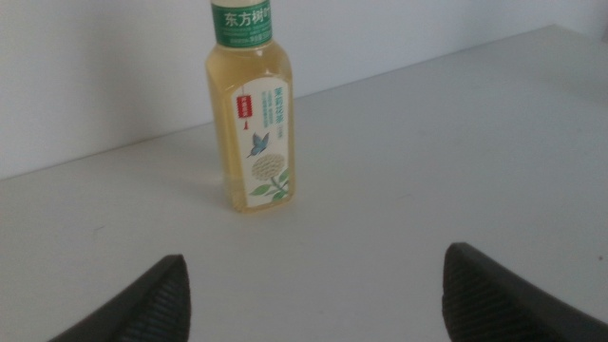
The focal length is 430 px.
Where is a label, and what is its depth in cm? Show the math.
Pixel: (243, 28)
Opposite edges: (215, 26), (270, 22)
Size in pixels = √((270 − 215)² + (26 − 22)²) = 55 px
Real size ≈ 3.8 cm
Depth = focal length × real size ÷ size in pixels = 430 × 3.8 ÷ 55 = 29.7 cm
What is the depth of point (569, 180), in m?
0.407
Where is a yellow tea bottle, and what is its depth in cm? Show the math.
Pixel: (248, 61)
Opposite edges: (213, 108), (292, 97)
Size in pixels = √((292 − 213)² + (108 − 97)²) = 80 px
Real size ≈ 6.0 cm
Depth = focal length × real size ÷ size in pixels = 430 × 6.0 ÷ 80 = 32.2 cm
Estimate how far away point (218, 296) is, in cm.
31.5
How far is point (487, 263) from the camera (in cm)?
10.3
